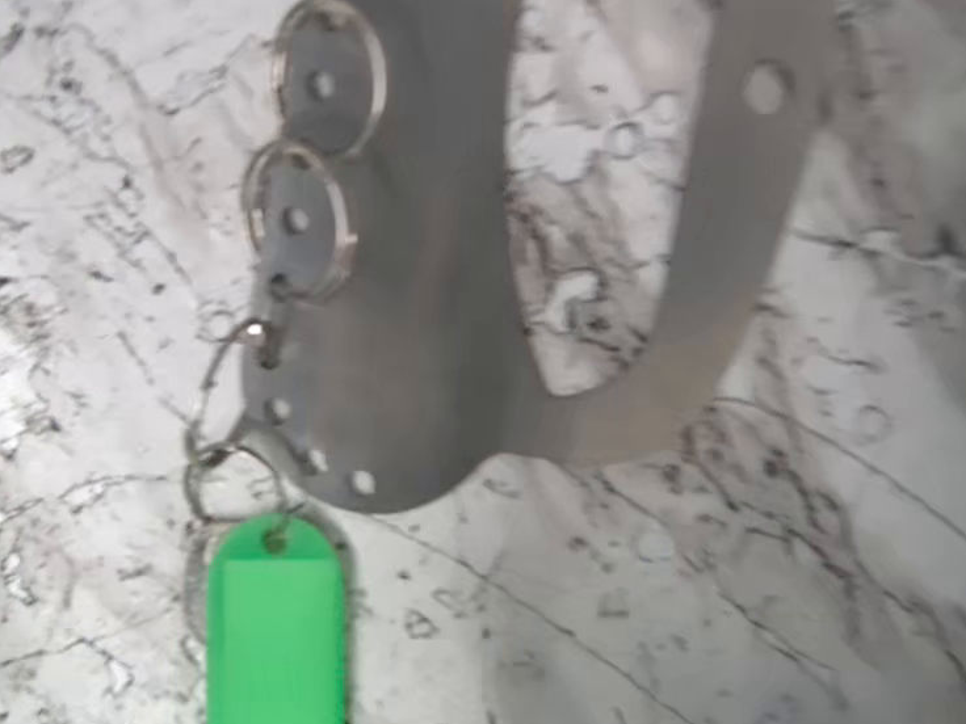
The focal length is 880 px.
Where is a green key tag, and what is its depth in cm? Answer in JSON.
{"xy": [272, 580], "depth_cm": 14.2}
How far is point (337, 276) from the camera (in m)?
0.142
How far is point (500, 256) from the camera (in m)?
0.143
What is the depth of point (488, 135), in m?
0.141
